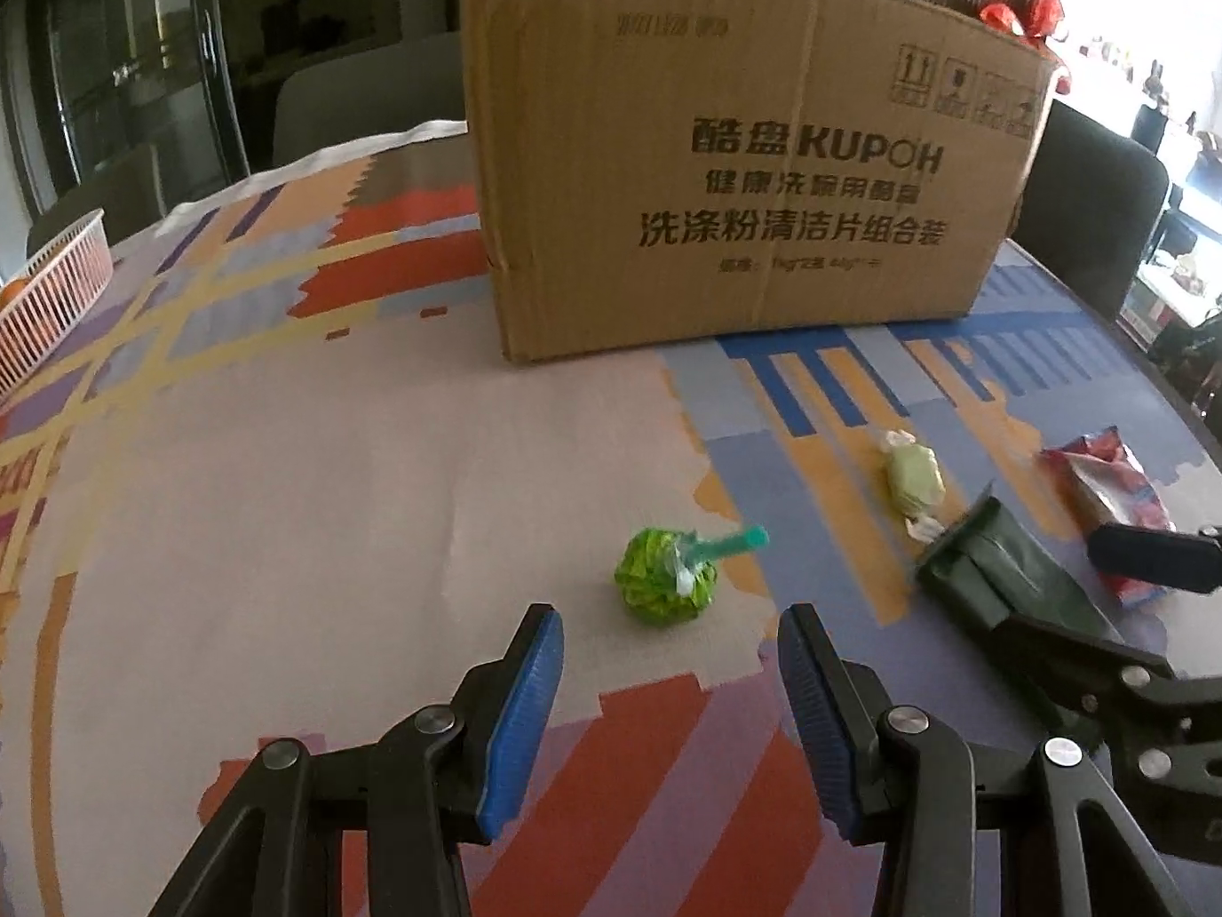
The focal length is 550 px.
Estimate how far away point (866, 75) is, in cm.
13.7
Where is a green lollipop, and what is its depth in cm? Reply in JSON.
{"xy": [664, 573], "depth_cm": 13.1}
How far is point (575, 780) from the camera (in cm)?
11.7
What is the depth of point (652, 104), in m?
0.135
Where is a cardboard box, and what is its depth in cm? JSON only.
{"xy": [709, 148], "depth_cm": 15.2}
